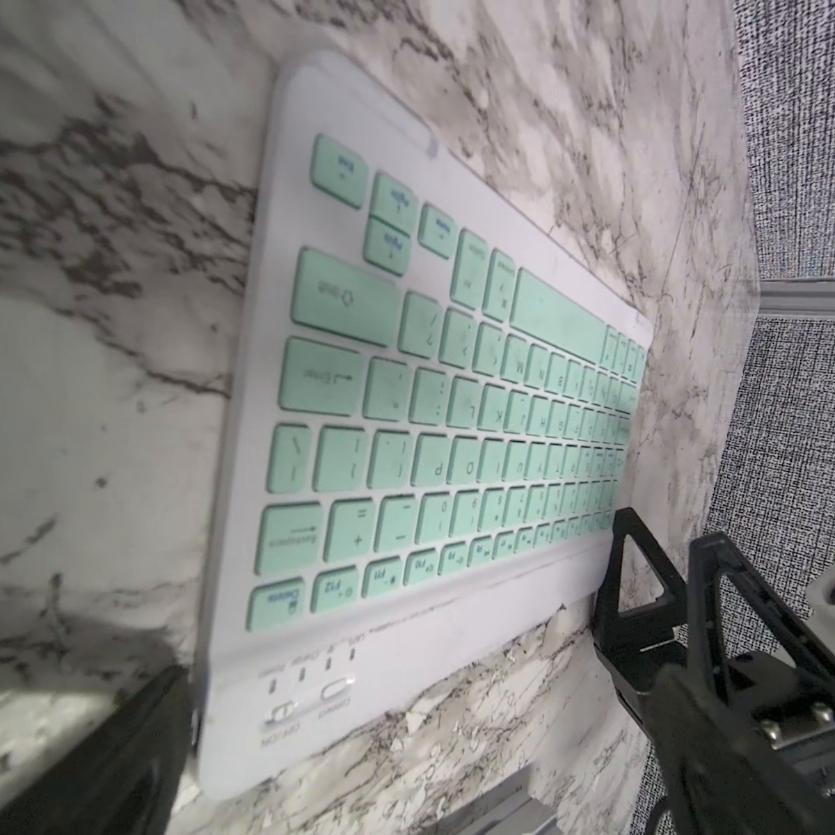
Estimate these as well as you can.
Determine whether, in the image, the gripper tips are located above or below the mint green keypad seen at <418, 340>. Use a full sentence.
The gripper tips appear below the mint green keypad seen at <418, 340> in the image.

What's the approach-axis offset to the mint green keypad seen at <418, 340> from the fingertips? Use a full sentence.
The forward offset of the mint green keypad seen at <418, 340> from the gripper's fingertips along the tool axis is 6.2 cm.

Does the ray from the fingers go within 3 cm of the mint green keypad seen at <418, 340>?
no

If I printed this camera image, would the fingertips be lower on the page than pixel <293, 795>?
No.

